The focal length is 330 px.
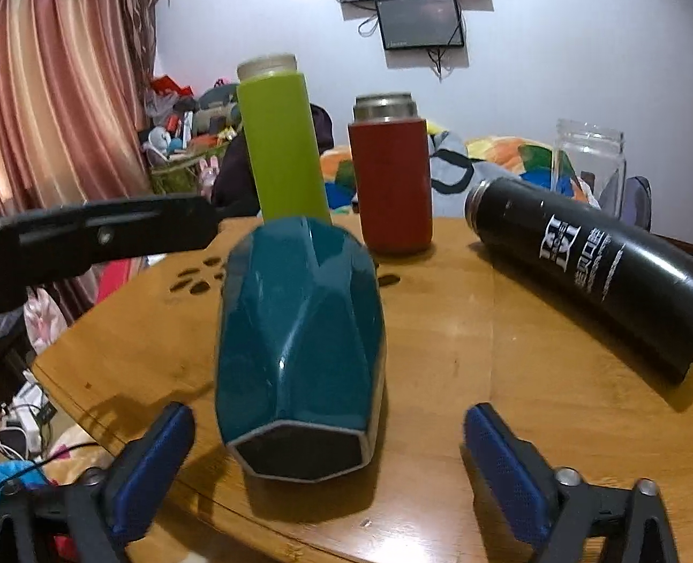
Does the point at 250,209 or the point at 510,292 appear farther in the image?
the point at 250,209

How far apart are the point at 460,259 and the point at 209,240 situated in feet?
0.66

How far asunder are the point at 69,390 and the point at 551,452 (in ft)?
0.94

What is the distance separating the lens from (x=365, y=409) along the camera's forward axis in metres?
0.09

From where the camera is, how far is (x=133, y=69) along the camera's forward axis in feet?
5.07

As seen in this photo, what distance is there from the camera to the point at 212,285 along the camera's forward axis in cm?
26.7

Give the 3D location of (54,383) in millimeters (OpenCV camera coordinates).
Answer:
(-223, 72, 170)

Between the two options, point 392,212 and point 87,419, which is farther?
point 392,212

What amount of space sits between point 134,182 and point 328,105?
3.977 ft

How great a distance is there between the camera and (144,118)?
5.620 ft

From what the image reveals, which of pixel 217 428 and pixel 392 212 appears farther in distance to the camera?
pixel 392 212

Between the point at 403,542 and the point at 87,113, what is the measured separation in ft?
7.03

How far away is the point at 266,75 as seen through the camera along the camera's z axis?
23.2 cm

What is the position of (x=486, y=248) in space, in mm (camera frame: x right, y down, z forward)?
(119, -30, 265)

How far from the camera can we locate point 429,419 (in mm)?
128

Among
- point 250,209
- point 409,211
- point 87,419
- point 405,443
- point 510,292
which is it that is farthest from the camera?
point 250,209

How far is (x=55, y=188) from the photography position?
1178 mm

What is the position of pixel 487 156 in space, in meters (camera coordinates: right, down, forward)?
(0.404, -0.365, 0.846)

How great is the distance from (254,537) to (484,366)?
12.9cm

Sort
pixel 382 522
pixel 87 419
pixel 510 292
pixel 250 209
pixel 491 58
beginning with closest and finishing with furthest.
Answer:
pixel 382 522
pixel 87 419
pixel 510 292
pixel 250 209
pixel 491 58

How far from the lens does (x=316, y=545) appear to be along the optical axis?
8.5 centimetres

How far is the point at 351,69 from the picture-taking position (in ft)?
5.03

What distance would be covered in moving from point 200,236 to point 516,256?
8.30 inches
